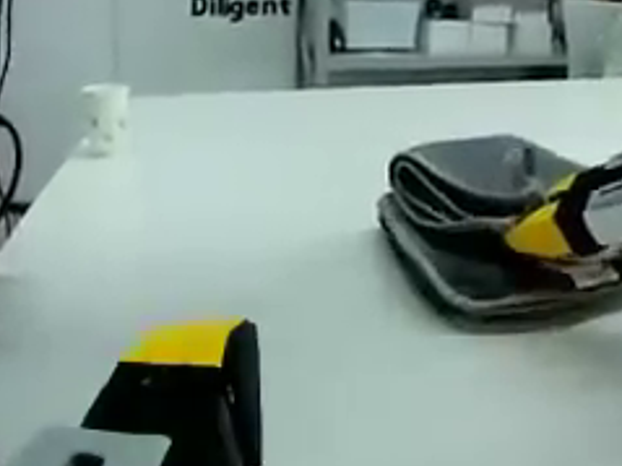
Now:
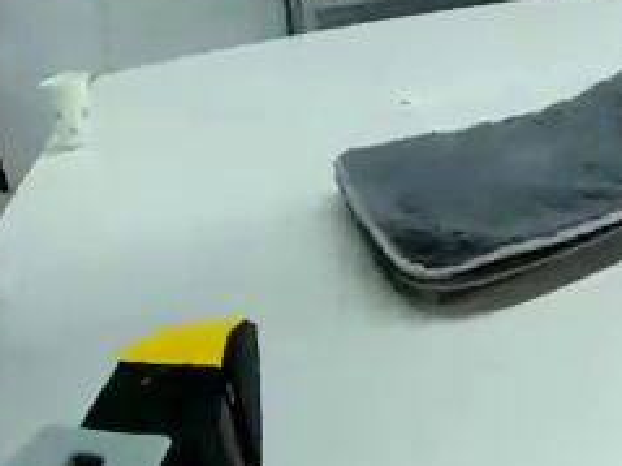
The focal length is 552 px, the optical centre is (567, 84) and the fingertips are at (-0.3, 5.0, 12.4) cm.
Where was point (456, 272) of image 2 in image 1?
[494, 305]
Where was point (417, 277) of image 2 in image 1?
[457, 305]
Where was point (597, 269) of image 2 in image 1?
out of view
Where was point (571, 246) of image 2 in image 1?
[605, 286]
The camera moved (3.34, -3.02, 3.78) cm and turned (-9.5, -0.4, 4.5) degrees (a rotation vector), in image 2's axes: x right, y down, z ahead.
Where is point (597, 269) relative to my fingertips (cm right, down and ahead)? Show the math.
Match in image 1: out of view, so can't triangulate
Depth ≈ 31.5 cm
Right of the camera ≈ 1.7 cm
Down from the camera ≈ 11.0 cm
Offset = (right, down, depth) − fingertips = (1.7, 11.0, 31.5) − (-0.3, 5.0, 12.4) = (2.0, 6.0, 19.1) cm
If I closed now, would that point be between the fingertips? no
